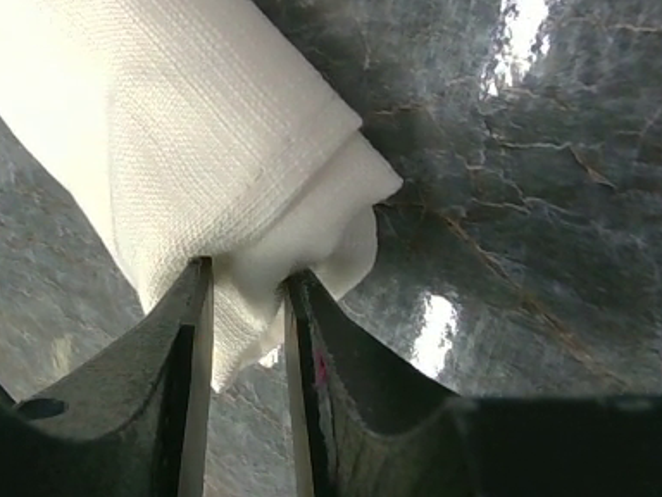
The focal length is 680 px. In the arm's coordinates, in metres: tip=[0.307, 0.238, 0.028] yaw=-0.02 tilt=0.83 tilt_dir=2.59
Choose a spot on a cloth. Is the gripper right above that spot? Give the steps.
Cloth: at (116, 49)
Where the gripper would land: (248, 278)
Error right in the picture ≈ -0.024 m
Error up in the picture ≈ 0.050 m
Picture right, in the arm's axes = (cos(yaw), sin(yaw)) = (cos(-0.02), sin(-0.02)) = (1.000, -0.020)
Picture up, in the arm's axes = (-sin(yaw), cos(yaw)) = (0.020, 1.000)
Move = error right × picture right + error up × picture up = -0.024 × (1.000, -0.020) + 0.050 × (0.020, 1.000) = (-0.023, 0.050) m
New position = tip + move = (0.307, 0.238) + (-0.023, 0.050) = (0.284, 0.288) m
Length of the move = √((-0.023)² + 0.050²) = 0.055 m
Lined up (within 0.02 m)? 0.055 ≥ 0.02, so no
